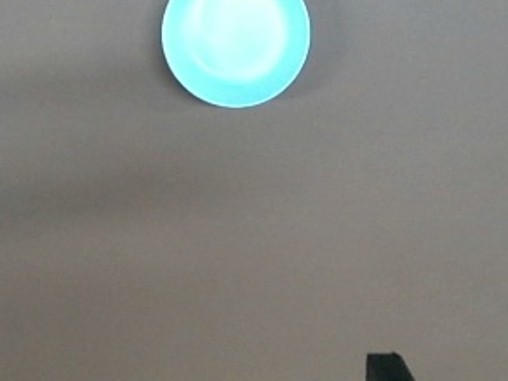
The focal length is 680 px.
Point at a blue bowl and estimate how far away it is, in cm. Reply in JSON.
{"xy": [237, 18], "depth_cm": 57.1}
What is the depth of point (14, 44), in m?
0.589
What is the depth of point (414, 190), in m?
0.612
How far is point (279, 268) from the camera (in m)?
0.629
